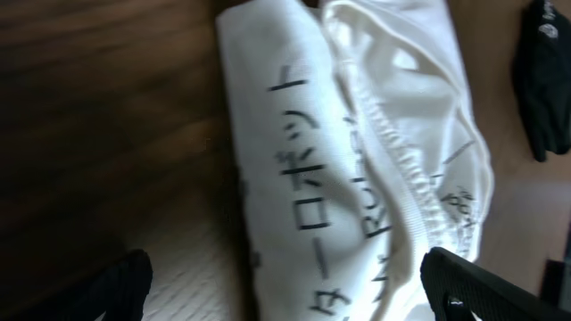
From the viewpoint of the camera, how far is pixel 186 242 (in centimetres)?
11.4

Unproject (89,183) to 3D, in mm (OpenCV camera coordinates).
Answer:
(-66, 7, 96)

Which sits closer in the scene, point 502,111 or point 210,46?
point 210,46

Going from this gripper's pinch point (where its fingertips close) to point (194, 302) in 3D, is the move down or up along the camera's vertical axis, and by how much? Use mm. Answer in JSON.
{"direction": "down", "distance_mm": 22}

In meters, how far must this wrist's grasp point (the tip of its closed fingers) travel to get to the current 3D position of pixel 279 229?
0.013

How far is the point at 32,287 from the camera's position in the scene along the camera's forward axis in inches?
3.37

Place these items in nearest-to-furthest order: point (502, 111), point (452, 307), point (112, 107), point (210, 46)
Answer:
1. point (452, 307)
2. point (112, 107)
3. point (210, 46)
4. point (502, 111)

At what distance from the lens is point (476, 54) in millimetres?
316

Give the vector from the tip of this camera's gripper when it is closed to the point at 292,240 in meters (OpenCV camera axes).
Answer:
(0.003, -0.006, 0.007)

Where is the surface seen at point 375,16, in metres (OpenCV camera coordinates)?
(0.039, -0.065, 0.128)

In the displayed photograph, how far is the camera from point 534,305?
0.062 m

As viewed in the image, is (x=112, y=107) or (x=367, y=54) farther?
(x=367, y=54)

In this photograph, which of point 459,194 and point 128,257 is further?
point 459,194

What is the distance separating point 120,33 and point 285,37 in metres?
0.061

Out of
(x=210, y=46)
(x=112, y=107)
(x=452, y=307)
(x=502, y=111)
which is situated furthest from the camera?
(x=502, y=111)

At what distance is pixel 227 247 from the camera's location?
124 mm

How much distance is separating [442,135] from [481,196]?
0.108 feet

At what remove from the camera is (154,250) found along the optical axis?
10.6 cm

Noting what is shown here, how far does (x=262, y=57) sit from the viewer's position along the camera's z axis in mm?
107

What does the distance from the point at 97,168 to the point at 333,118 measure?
3.25 inches

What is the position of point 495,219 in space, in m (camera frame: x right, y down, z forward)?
(0.227, 0.064, 0.313)

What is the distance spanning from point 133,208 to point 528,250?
467mm

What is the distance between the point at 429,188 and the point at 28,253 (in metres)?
0.141

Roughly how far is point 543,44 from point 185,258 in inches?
20.71

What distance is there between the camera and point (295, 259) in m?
0.101

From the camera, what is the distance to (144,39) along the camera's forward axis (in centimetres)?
11.0

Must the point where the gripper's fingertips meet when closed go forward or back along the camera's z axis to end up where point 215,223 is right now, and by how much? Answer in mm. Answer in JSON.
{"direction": "forward", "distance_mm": 26}
